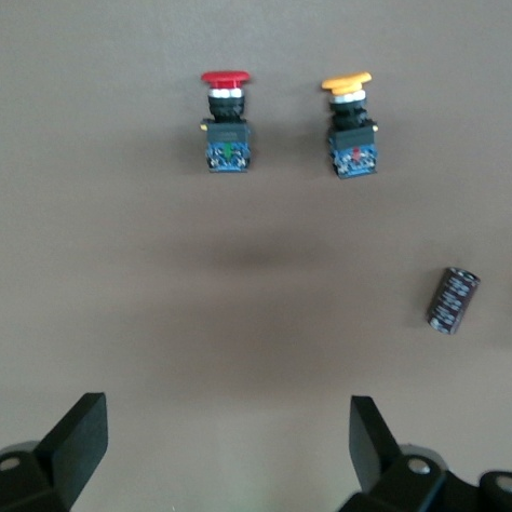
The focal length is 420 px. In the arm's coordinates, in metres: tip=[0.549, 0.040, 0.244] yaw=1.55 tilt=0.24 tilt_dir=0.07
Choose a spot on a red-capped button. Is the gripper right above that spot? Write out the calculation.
Red-capped button: pixel (217, 79)
Going straight down, the gripper lands at: (239, 225)
Offset right in the image ≈ -0.013 m
Offset up in the image ≈ 0.127 m
Image right, in the arm's axes = (cos(yaw), sin(yaw)) = (cos(1.55), sin(1.55)) = (0.021, 1.000)
Image up, in the arm's axes = (-sin(yaw), cos(yaw)) = (-1.000, 0.021)
Move = offset right × image right + offset up × image up = -0.013 × (0.021, 1.000) + 0.127 × (-1.000, 0.021) = (-0.127, -0.010) m
New position = tip + move = (0.549, 0.040) + (-0.127, -0.010) = (0.422, 0.030) m
Distance to move = √((-0.127)² + (-0.010)²) = 0.127 m
Lined up (within 0.02 m)? 0.127 ≥ 0.02, so no
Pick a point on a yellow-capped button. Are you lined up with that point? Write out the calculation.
Yellow-capped button: pixel (347, 84)
Going straight down, the gripper lands at: (239, 225)
Offset right in the image ≈ 0.086 m
Offset up in the image ≈ 0.122 m
Image right, in the arm's axes = (cos(yaw), sin(yaw)) = (cos(1.55), sin(1.55)) = (0.021, 1.000)
Image up, in the arm's axes = (-sin(yaw), cos(yaw)) = (-1.000, 0.021)
Move = offset right × image right + offset up × image up = 0.086 × (0.021, 1.000) + 0.122 × (-1.000, 0.021) = (-0.120, 0.089) m
New position = tip + move = (0.549, 0.040) + (-0.120, 0.089) = (0.429, 0.129) m
Distance to move = √((-0.120)² + 0.089²) = 0.149 m
Lined up (within 0.02 m)? 0.149 ≥ 0.02, so no
